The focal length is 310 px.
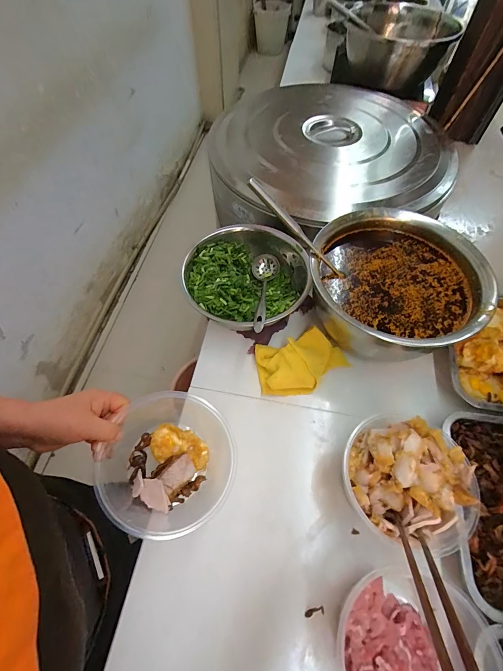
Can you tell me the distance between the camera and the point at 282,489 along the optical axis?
0.492 m

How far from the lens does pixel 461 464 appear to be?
1.326 feet

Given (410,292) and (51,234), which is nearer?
(410,292)

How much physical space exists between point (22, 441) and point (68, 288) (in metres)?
1.078

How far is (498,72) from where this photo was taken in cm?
87.7

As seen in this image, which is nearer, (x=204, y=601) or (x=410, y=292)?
(x=204, y=601)

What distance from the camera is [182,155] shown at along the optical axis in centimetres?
222.3

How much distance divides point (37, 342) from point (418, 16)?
1.742 m

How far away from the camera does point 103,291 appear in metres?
1.523

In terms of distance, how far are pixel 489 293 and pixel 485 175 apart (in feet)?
2.299

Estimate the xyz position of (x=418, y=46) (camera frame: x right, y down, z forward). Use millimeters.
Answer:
(522, -903, 954)

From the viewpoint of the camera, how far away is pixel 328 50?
4.385 ft

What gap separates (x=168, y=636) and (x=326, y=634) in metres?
0.204

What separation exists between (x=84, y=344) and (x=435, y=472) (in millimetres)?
1412

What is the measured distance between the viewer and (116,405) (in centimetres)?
39.0

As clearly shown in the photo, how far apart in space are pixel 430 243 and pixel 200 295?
46.8cm

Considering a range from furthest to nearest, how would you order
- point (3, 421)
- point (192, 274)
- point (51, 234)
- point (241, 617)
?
point (51, 234)
point (192, 274)
point (241, 617)
point (3, 421)

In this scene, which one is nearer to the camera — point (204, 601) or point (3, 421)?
point (3, 421)

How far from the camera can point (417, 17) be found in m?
1.031

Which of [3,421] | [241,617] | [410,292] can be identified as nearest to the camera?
[3,421]

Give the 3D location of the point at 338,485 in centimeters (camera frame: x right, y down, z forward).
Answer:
(14.1, 24.2, 49.4)

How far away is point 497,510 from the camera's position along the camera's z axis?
432 millimetres

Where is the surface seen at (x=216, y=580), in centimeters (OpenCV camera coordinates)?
(-4.9, 34.3, 42.7)
